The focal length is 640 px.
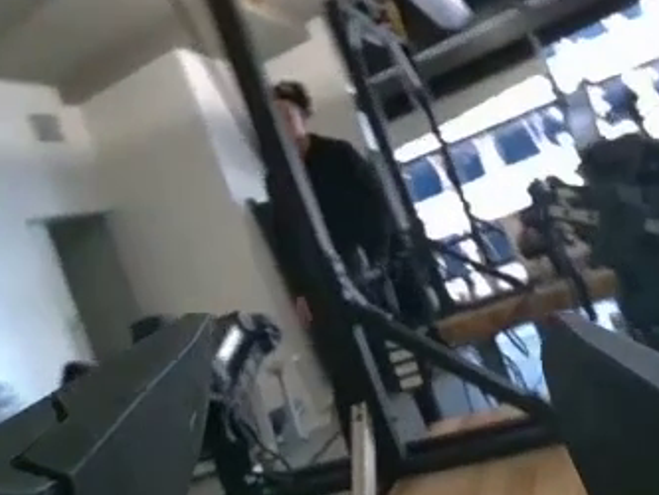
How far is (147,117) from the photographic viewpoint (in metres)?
4.71

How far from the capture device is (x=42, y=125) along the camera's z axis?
4.61 metres

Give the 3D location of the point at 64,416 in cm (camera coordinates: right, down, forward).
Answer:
(-2.8, 1.8, 6.9)

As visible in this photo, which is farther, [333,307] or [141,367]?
[333,307]

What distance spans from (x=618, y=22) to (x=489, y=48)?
91.0 centimetres

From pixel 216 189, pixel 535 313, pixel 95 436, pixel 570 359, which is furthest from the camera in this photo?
pixel 216 189

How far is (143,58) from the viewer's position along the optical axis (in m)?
4.71

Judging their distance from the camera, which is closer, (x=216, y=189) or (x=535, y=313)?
(x=535, y=313)

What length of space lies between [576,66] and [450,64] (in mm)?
930

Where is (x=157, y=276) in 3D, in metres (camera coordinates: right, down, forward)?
(-1.256, 0.207, 4.716)

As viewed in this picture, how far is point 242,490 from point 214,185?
375.2 centimetres

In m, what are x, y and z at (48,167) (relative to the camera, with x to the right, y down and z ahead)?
(-1.984, -0.568, 4.539)

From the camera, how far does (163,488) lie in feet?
0.27

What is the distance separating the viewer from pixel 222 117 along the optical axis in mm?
4701

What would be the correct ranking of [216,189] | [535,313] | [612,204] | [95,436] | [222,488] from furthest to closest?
[216,189] → [535,313] → [222,488] → [612,204] → [95,436]

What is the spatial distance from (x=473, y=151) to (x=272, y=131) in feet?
13.94

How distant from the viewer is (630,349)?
9.0 cm

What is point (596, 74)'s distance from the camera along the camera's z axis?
462.6 centimetres

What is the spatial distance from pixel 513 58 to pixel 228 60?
439.1cm

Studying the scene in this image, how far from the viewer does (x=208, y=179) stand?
4557 millimetres

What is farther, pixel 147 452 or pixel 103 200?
pixel 103 200

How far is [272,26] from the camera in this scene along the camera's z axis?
462.1 centimetres

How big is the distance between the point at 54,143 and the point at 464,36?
315.7 centimetres
